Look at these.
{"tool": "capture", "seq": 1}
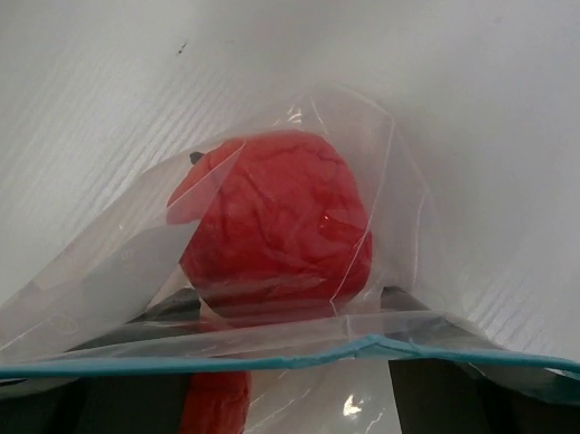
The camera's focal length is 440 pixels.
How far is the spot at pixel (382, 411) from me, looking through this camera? approx. 17 centimeters
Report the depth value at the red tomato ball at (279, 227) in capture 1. approx. 12 centimeters
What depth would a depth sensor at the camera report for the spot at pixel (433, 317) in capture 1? approx. 11 centimeters
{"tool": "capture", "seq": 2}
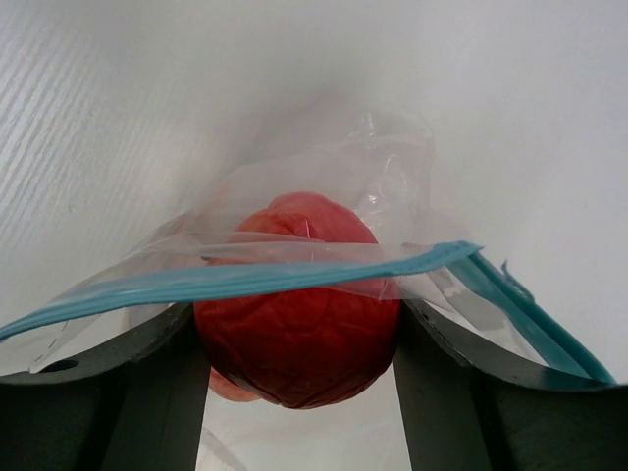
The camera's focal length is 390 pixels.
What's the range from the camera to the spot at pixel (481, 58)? approx. 22 centimeters
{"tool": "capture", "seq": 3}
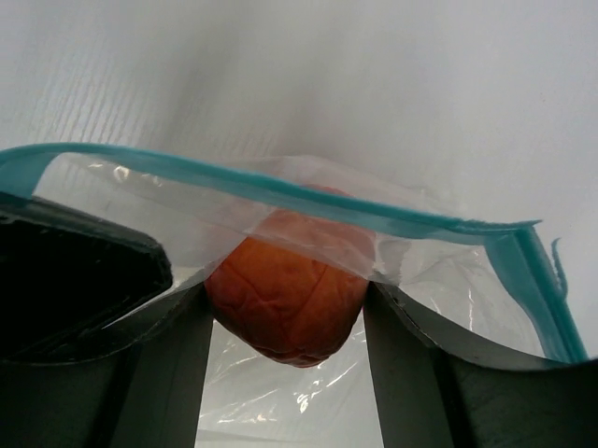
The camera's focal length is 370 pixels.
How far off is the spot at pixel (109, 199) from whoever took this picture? approx. 19 centimeters
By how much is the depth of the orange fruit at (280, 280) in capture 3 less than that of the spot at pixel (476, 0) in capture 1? 6 centimeters
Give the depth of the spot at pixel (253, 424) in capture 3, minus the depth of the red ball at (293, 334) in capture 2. 11 centimeters
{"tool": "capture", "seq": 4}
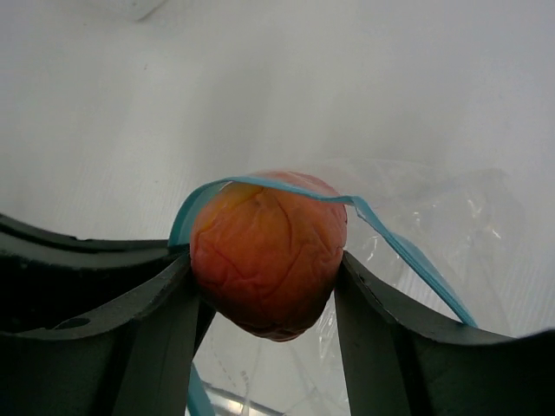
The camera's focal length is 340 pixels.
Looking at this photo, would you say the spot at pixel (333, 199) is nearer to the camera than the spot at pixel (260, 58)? yes
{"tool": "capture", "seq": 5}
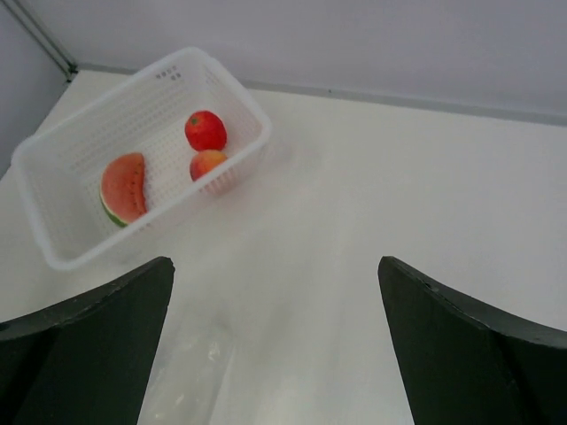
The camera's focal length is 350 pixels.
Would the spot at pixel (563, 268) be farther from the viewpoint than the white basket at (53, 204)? no
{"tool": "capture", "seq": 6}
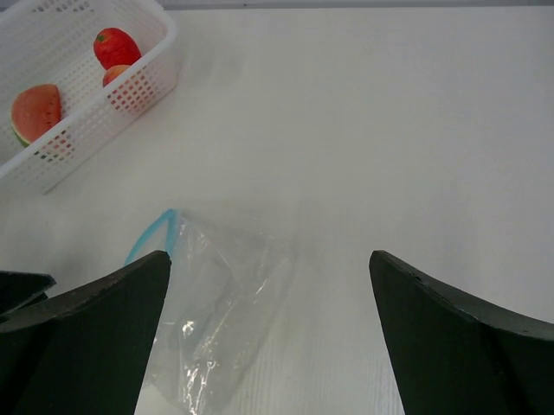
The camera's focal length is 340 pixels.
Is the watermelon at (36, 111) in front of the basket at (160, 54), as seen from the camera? no
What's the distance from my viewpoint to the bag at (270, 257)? approx. 42 centimeters
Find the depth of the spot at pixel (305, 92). approx. 51 centimeters
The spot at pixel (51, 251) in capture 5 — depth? approx. 44 centimeters
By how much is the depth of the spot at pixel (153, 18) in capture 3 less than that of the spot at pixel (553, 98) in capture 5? 33 centimeters
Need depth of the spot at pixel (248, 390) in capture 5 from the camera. approx. 43 centimeters
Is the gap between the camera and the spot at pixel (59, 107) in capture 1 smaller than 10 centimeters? no
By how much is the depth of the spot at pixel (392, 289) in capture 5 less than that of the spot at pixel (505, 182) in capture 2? 11 centimeters
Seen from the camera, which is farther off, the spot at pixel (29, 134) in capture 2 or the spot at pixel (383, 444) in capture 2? the spot at pixel (383, 444) in capture 2
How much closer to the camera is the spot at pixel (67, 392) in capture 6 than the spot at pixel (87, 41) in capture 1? 12 centimeters
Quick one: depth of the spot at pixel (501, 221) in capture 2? approx. 25 centimeters
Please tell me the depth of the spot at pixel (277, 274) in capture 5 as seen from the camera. approx. 49 centimeters
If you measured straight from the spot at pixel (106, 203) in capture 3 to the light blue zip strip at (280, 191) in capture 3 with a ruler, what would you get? approx. 9 centimeters
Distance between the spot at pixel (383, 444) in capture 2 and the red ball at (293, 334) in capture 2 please approx. 22 centimeters
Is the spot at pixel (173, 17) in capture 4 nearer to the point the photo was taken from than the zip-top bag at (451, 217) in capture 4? no
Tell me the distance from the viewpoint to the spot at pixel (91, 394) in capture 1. approx. 7 centimeters
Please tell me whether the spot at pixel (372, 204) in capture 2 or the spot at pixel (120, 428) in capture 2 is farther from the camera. the spot at pixel (372, 204) in capture 2
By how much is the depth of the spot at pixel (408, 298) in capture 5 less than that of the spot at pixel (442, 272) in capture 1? 5 centimeters
